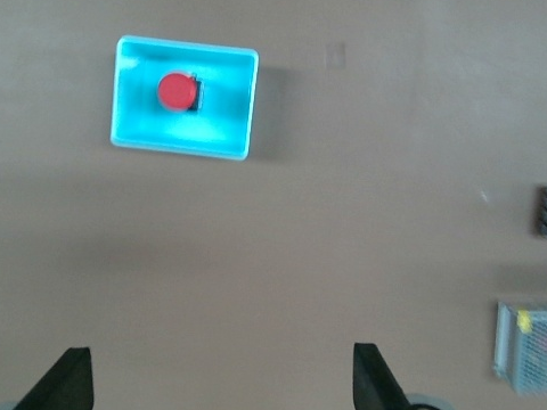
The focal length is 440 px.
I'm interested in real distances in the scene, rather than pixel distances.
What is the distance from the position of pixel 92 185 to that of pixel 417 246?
1.316 feet

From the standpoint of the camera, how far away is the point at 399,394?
12.1 centimetres

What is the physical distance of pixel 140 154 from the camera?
521mm

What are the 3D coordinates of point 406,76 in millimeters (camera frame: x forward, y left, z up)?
(507, -152, 147)

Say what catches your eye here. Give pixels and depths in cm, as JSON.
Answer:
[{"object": "cyan bin", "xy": [233, 104], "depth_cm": 50.9}, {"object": "red button", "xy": [178, 91], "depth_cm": 42.7}]

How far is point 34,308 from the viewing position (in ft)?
1.820

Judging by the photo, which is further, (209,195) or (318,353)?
(318,353)

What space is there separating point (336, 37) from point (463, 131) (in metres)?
0.183

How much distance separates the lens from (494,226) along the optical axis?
0.540 metres

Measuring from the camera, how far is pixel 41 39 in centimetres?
49.4

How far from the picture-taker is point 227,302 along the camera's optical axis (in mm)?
555

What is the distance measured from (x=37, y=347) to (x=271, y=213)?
0.354 metres

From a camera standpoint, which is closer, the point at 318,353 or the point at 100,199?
the point at 100,199

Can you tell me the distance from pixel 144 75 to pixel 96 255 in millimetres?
229

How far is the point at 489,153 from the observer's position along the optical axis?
1.717 feet

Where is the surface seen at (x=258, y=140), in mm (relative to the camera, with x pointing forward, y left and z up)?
(519, 19, 76)

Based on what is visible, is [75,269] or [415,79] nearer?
[415,79]

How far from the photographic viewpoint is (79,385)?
5.47 inches
